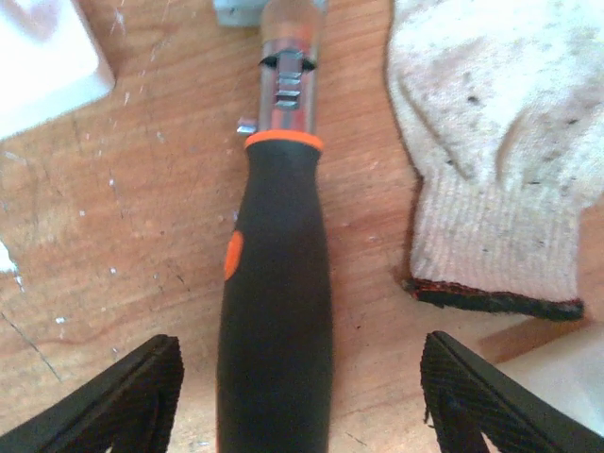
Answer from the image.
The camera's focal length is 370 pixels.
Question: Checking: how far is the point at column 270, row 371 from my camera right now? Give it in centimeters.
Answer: Maybe 10.1 centimeters.

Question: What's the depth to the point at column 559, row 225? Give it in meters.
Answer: Estimated at 0.142 meters.

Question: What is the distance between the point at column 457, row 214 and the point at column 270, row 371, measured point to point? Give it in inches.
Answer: That's roughly 3.6 inches.

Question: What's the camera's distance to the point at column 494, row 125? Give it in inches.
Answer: 5.5 inches.

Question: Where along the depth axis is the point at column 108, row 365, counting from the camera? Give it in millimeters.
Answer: Approximately 131 millimeters.

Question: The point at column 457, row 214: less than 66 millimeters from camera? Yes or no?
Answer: No

